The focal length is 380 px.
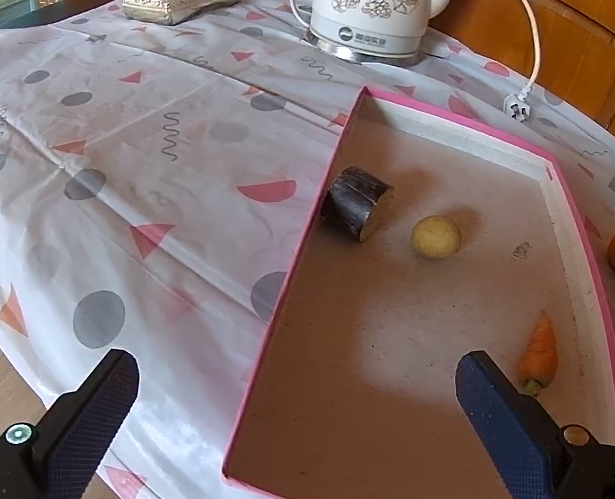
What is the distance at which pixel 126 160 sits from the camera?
0.796 feet

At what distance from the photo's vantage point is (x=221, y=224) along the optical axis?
8.53 inches

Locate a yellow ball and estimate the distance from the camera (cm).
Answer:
(433,238), 20.9 cm

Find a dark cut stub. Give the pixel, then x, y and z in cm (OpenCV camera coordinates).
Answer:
(356,211), at (2.7, -2.0, 20.4)

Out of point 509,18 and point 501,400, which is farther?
point 509,18

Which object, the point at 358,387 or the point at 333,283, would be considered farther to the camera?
the point at 333,283

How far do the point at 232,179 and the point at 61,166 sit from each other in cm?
12.9

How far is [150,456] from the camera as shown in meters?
0.142

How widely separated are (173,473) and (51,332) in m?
0.098

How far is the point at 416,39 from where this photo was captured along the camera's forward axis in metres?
0.412

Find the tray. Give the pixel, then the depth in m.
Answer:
(572, 217), 0.239 m

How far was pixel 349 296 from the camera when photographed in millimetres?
194

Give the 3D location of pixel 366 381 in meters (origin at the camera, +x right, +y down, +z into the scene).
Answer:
(0.027, 0.060, 0.166)

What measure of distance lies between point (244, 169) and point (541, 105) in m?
0.434

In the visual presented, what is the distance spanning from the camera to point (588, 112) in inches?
16.47

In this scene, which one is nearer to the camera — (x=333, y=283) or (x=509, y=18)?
(x=333, y=283)

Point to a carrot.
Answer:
(540, 353)

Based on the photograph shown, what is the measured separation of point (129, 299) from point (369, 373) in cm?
12.2

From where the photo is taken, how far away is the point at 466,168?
0.959 ft

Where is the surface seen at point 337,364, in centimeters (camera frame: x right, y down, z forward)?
(1.4, 5.3, 17.0)

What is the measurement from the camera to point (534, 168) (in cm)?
29.7
